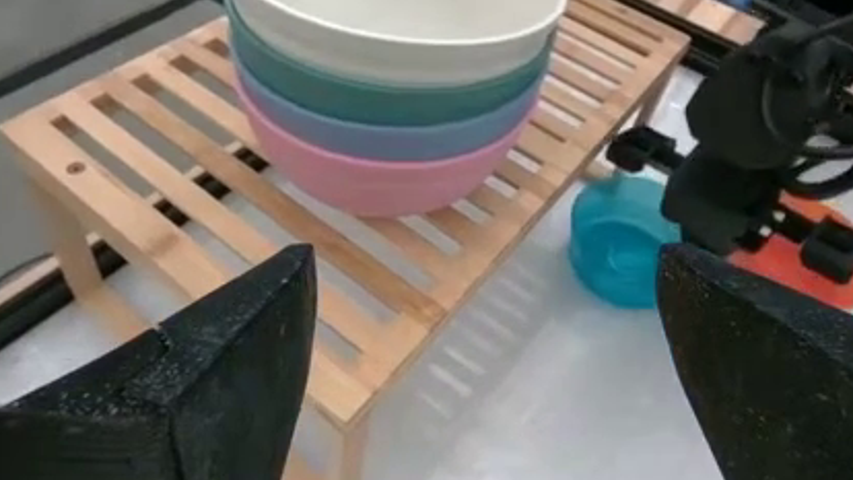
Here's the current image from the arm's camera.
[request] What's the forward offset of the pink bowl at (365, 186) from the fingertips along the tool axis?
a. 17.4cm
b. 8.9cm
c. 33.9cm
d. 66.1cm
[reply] a
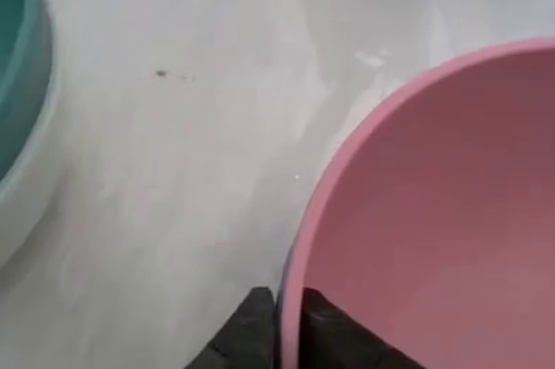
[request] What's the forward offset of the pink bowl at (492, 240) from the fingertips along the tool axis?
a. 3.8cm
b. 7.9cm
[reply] a
